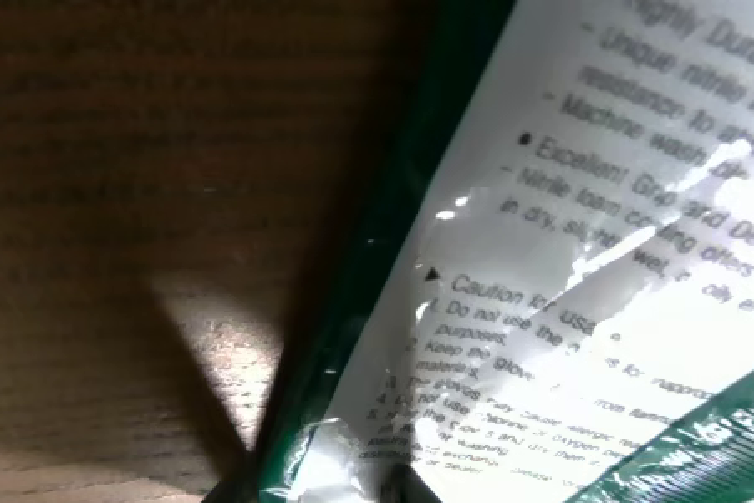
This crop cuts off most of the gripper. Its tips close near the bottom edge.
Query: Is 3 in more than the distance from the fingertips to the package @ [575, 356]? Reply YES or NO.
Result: YES
